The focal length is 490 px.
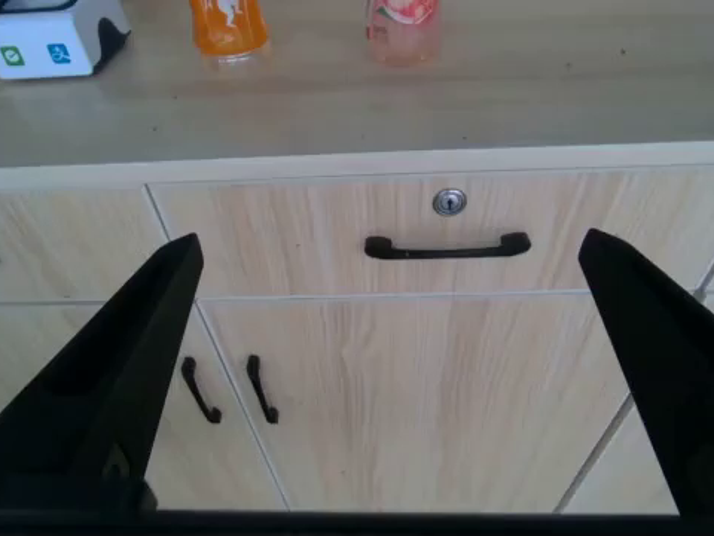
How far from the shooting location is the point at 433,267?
37.5cm

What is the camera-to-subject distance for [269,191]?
0.322 meters

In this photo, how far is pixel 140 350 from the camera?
0.084 metres

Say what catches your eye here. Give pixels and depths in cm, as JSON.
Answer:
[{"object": "bottles", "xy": [231, 24], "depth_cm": 39.3}]

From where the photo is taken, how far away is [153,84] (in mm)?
403

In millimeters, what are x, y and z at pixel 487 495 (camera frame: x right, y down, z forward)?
(205, 360, 756)

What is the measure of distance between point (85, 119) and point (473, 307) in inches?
13.54

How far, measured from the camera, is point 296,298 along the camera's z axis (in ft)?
1.331

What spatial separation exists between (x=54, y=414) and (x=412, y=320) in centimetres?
37.1

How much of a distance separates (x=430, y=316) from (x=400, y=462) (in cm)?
34.4

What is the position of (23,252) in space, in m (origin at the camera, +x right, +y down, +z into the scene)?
(-0.262, -0.012, 0.374)

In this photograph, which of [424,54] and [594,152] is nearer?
[594,152]

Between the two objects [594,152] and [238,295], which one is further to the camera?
[238,295]

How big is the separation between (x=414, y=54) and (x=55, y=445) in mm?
401

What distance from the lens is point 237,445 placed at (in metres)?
0.649

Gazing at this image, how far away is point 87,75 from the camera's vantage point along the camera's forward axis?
422mm

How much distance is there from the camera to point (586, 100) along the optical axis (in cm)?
34.4

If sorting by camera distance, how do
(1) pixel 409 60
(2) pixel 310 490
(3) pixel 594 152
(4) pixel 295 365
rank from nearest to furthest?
(3) pixel 594 152
(1) pixel 409 60
(4) pixel 295 365
(2) pixel 310 490
